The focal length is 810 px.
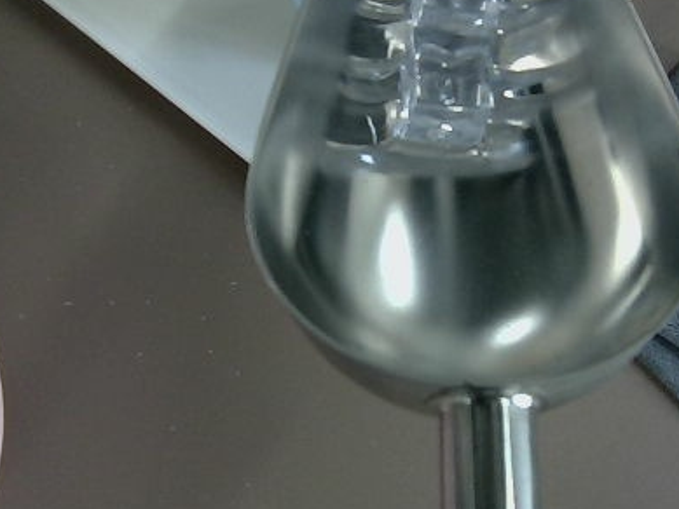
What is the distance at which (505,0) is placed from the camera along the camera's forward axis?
180 mm

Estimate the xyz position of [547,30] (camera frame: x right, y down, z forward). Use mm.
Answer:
(45, -48, 174)

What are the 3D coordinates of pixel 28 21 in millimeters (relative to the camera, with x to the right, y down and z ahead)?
(-130, -98, 363)

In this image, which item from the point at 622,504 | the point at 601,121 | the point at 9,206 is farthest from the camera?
the point at 9,206

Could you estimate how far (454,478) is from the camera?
0.376ft

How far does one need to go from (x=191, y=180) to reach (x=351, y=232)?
21.2cm

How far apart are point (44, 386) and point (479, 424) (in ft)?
0.86

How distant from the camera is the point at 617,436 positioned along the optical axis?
0.33 meters

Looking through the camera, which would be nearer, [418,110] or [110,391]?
[418,110]

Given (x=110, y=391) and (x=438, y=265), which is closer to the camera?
(x=438, y=265)

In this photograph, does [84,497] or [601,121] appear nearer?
[601,121]

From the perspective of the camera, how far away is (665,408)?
0.33 metres

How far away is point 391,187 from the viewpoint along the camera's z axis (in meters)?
0.15

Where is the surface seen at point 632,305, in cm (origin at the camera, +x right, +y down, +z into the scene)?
(5.2, 0.9, 14.0)

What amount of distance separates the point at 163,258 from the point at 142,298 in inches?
0.73

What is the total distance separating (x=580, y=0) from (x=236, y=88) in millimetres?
202

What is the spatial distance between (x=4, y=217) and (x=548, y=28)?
254 mm

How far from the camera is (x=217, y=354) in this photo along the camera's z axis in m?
0.34

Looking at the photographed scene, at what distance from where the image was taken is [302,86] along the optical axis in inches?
6.64

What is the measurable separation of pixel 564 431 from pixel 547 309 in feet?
0.70

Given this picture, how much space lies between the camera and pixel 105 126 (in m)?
0.35

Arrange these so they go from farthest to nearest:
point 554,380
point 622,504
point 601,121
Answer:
1. point 622,504
2. point 601,121
3. point 554,380

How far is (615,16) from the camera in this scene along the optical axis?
0.579ft
